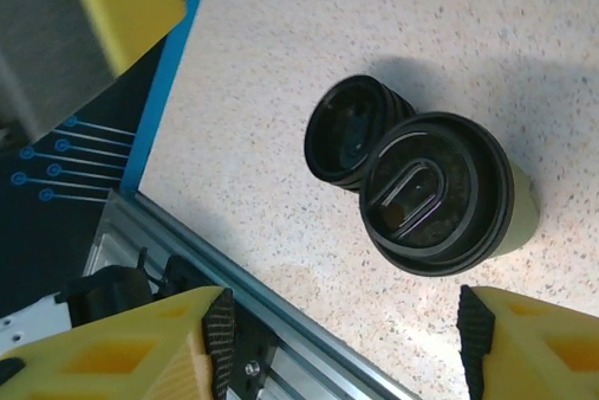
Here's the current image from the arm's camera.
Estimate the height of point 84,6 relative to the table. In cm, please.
28.3
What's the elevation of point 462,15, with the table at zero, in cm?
0.0
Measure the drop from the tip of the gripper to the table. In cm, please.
25.6
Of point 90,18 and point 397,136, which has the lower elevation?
point 397,136
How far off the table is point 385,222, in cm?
11.9
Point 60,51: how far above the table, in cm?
28.4
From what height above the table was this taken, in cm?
33.4
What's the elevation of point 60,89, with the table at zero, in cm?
28.1
